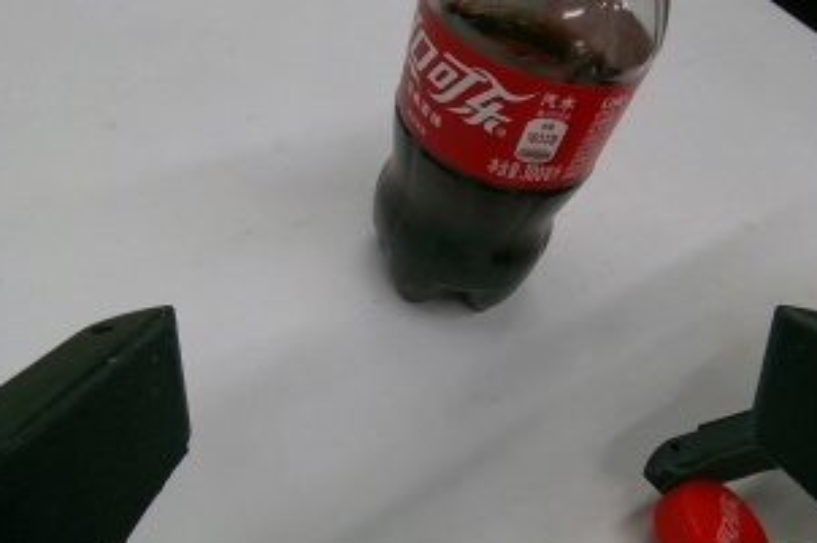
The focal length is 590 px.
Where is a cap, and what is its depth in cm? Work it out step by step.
Position in the image: (710, 530)
Edges: (654, 538), (755, 516)
Apparent size = sqrt((755 - 654)**2 + (538 - 516)**2) = 103 px
True size ~ 2.8 cm
Distance from the camera = focal length * true size / apparent size = 590 * 2.8 / 103 = 16.0 cm
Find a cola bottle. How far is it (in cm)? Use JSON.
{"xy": [507, 131], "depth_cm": 14.9}
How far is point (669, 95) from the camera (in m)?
0.332
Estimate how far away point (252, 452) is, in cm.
16.8
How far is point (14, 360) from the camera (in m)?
0.166
